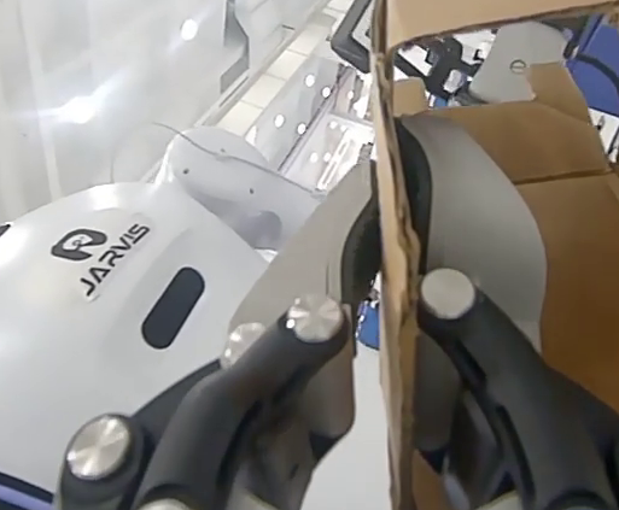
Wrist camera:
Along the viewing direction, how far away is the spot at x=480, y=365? The camera is 7.9 cm from the spot at x=480, y=365.
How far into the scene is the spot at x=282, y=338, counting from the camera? Depth: 8.6 cm.
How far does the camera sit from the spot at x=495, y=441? About 7.7 cm from the camera.
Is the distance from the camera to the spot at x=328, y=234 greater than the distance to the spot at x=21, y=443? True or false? False.
